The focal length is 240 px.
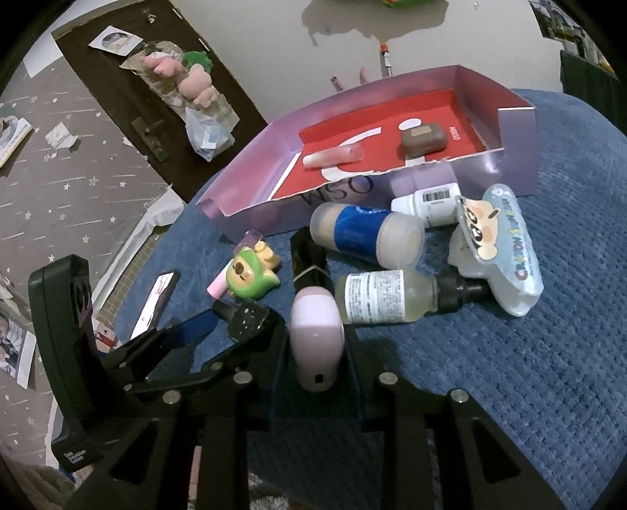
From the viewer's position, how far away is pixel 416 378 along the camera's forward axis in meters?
0.105

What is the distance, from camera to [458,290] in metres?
0.109

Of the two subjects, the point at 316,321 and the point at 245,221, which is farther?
the point at 245,221

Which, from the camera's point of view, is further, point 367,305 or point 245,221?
point 245,221

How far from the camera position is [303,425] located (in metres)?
0.121

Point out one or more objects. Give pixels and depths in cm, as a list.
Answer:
- cartoon-printed pouch [506,251]: 8.7 cm
- lilac oval case [316,337]: 10.2 cm

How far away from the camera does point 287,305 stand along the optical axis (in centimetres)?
17.9

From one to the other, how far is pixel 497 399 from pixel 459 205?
0.327 ft

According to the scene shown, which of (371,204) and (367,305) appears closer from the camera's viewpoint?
(367,305)

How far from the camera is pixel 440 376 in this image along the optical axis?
99mm

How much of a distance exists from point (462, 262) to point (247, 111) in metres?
1.572

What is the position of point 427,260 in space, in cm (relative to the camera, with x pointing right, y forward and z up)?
(7.2, 14.2, 0.7)

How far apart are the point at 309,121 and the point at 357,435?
1.331 feet

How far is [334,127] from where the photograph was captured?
0.330 metres

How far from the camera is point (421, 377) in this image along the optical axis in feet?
0.342

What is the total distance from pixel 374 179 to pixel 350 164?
0.398ft

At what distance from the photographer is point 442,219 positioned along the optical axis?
0.137m

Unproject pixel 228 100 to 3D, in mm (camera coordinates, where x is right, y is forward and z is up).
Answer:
(-508, 1091, 1011)
